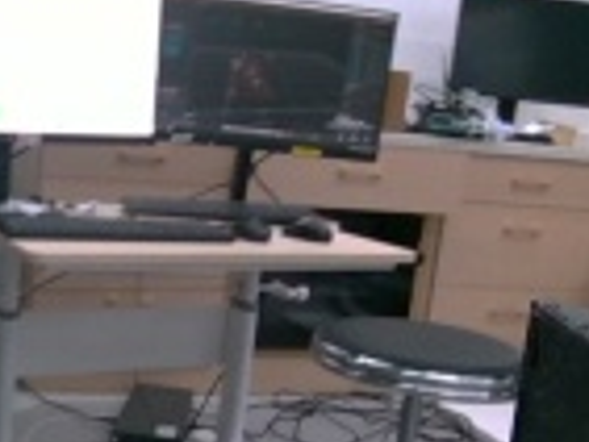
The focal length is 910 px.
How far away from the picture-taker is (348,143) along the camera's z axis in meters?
2.100

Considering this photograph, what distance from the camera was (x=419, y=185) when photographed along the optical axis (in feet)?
9.683

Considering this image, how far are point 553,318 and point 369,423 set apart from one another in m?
2.728

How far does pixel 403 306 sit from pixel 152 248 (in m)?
1.711

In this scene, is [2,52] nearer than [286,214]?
Yes

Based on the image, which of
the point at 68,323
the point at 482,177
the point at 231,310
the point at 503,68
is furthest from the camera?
the point at 503,68

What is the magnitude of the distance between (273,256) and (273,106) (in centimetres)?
51.5

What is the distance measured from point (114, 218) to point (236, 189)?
0.500 m

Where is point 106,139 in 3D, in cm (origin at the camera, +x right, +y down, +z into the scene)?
(-37.8, -16.4, 180.9)

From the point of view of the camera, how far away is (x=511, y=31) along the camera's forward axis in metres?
3.534

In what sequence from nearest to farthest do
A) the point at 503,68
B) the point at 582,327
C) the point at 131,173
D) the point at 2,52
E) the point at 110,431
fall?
the point at 582,327, the point at 2,52, the point at 110,431, the point at 131,173, the point at 503,68

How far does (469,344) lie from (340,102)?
824mm

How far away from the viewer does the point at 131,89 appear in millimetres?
1819

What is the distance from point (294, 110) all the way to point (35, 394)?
47.45 inches

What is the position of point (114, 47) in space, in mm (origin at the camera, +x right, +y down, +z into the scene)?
(-355, -340, 1787)

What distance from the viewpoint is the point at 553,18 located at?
358.7cm

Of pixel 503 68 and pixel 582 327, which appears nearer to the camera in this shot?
pixel 582 327

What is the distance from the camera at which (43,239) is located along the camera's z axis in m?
1.503

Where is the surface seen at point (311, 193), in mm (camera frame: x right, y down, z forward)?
(38, -78, 2798)

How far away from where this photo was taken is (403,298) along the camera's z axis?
3132mm

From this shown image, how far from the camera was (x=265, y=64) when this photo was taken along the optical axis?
203.1 centimetres

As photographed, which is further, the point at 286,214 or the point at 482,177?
the point at 482,177

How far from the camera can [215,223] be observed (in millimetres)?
1819
